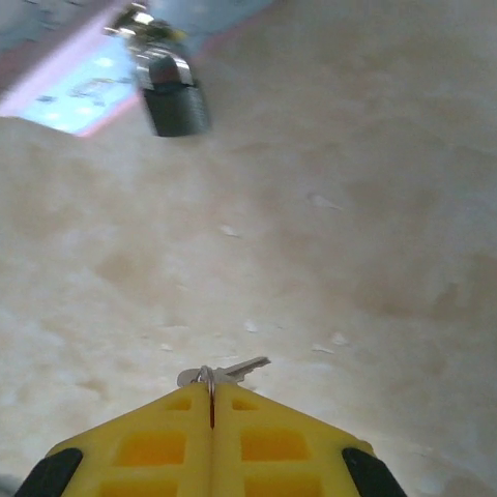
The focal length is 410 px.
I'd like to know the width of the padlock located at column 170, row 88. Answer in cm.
Best guess: 3.0 cm.

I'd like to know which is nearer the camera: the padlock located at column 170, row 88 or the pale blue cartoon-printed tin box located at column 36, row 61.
That would be the pale blue cartoon-printed tin box.

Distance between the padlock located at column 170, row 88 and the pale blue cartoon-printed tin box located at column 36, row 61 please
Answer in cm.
Best guess: 6.4 cm.

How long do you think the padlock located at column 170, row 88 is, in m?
Looks like 0.047 m.

